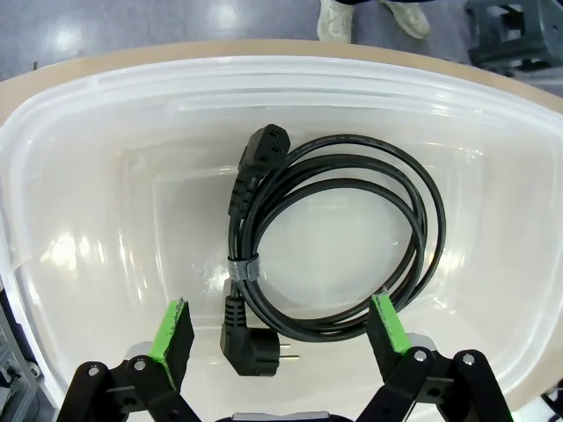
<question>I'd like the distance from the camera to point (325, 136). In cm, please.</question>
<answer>~20.4 centimetres</answer>
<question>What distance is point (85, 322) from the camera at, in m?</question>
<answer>~0.145 metres</answer>
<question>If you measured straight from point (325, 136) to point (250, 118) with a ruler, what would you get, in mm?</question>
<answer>~50 millimetres</answer>
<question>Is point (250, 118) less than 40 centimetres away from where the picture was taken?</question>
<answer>yes</answer>
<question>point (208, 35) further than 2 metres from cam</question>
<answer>no</answer>
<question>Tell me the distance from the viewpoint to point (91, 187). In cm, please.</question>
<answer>~16.1 centimetres</answer>
